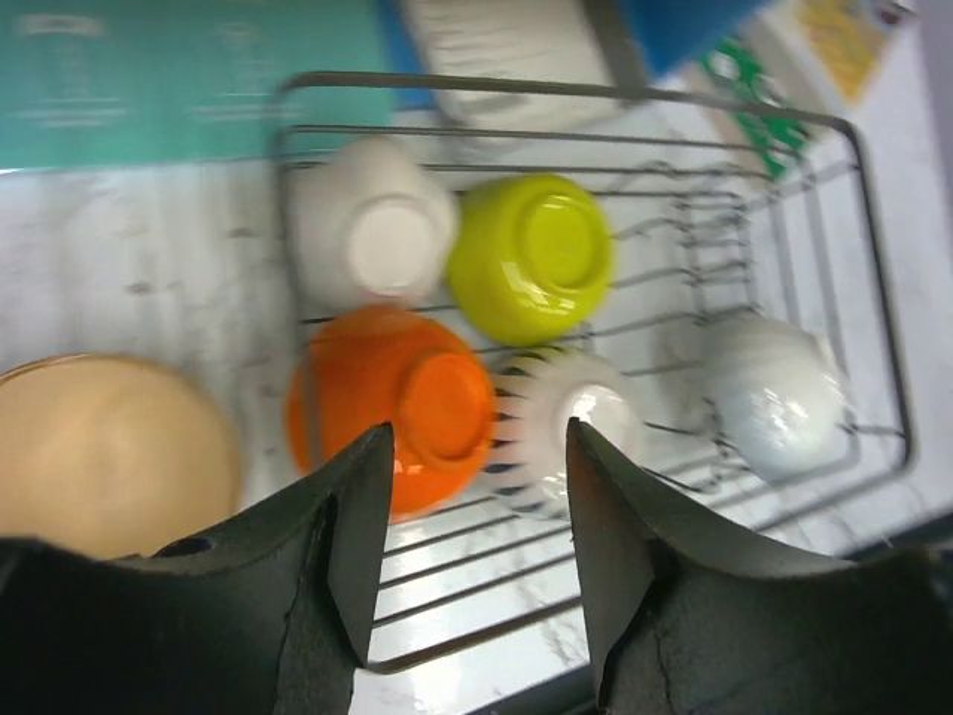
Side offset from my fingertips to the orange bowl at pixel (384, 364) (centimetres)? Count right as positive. -4.4
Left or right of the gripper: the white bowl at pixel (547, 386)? right
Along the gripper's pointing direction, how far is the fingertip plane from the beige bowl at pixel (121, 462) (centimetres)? 6.1
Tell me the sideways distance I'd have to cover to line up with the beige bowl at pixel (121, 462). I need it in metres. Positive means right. -0.176
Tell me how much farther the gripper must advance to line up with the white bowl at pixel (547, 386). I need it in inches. 4.7
